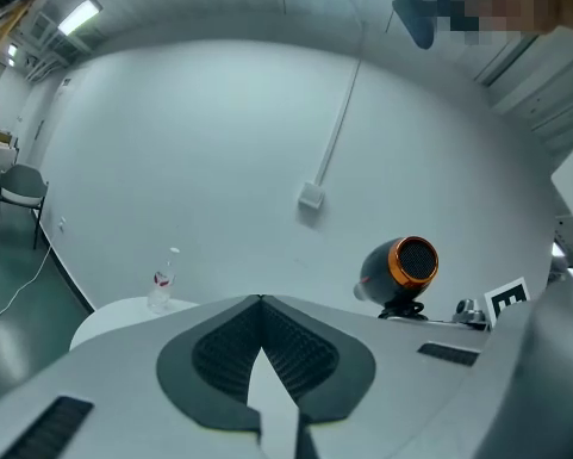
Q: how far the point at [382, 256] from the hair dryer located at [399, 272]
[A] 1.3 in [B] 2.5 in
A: [A] 1.3 in
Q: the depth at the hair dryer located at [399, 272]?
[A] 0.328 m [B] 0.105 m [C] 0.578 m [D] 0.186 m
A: [D] 0.186 m
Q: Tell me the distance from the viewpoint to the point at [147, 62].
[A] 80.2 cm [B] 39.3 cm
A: [A] 80.2 cm
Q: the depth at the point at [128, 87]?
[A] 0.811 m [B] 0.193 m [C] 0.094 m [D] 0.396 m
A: [A] 0.811 m
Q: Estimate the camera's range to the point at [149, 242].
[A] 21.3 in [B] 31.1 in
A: [B] 31.1 in
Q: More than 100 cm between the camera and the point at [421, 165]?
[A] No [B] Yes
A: [A] No
